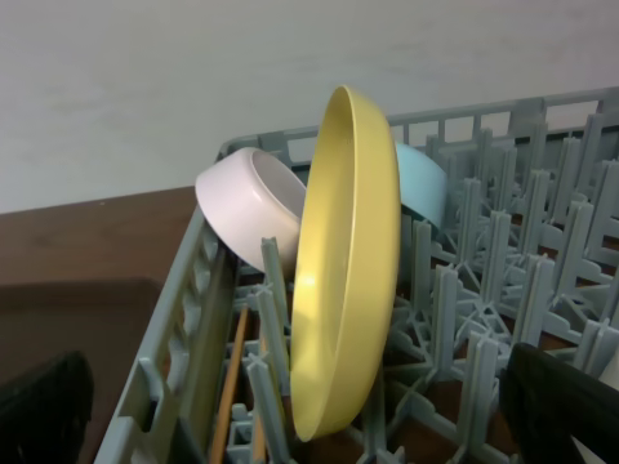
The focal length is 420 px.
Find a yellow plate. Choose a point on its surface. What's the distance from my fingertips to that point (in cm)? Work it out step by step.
Where the fingertips would meet: pixel (289, 383), depth ≈ 9.5 cm
Yellow plate: pixel (352, 315), depth ≈ 14.5 cm
Ahead = object depth − fingertip depth = 14.5 − 9.5 = 5.0 cm
Right of the fingertips ≈ 2.2 cm
Down from the fingertips ≈ -0.5 cm
Straight-line distance = √(ahead² + right² + down²) = √(5.0² + 2.2² + (-0.5)²) = 5.5 cm
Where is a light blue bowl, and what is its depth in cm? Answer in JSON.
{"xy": [421, 173], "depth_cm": 33.2}
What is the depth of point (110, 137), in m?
0.582
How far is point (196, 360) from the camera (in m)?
0.254
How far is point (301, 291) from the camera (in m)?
0.305
